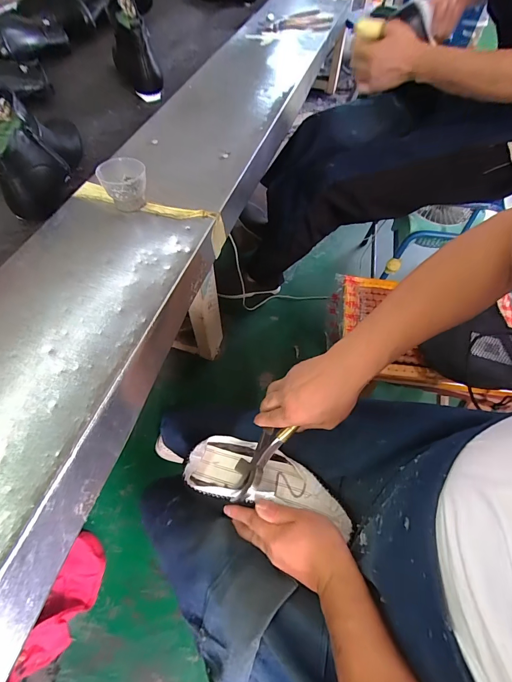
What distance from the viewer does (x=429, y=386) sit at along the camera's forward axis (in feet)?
2.011

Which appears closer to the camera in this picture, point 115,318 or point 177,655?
point 115,318

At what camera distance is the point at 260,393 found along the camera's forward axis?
111.0 centimetres

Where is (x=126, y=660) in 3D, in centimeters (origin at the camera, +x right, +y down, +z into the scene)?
(-27.8, 68.7, 73.1)

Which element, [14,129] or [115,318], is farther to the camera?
[14,129]

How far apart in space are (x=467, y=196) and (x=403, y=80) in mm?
278

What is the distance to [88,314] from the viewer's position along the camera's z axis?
397mm

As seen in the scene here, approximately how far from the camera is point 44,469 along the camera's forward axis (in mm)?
306

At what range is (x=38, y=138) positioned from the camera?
496 millimetres

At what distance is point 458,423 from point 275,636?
12.46 inches

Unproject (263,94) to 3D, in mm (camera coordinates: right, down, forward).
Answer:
(16, -500, 687)

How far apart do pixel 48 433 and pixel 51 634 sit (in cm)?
73.4

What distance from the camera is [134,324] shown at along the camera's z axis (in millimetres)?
390

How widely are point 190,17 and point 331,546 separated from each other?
4.591ft

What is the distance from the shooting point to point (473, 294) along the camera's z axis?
348 mm

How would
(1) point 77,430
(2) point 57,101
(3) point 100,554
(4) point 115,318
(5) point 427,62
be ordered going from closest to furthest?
(1) point 77,430, (4) point 115,318, (5) point 427,62, (2) point 57,101, (3) point 100,554

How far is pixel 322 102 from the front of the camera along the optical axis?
5.782 feet

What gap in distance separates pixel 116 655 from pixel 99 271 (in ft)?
2.730

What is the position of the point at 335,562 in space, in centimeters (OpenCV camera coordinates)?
(8.4, 23.4, 35.8)

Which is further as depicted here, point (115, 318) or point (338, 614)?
point (115, 318)

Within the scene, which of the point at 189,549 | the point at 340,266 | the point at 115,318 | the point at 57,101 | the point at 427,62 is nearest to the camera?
the point at 115,318

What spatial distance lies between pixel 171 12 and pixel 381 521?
1413 millimetres

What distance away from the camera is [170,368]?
3.487 feet
